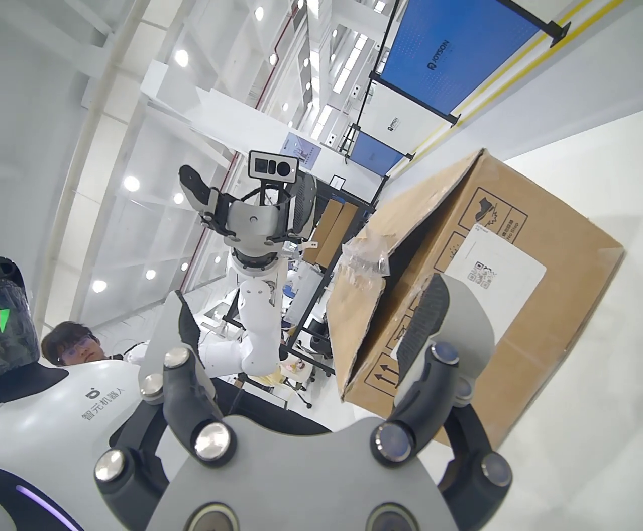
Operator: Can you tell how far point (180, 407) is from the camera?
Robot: About 0.062m.
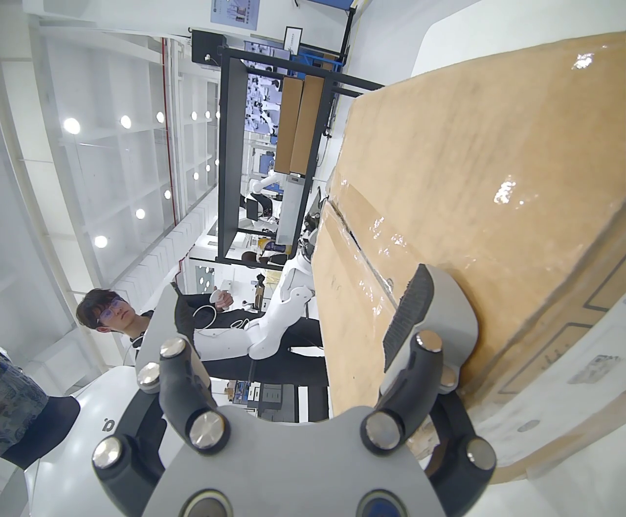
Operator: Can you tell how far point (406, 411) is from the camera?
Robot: About 0.060m.
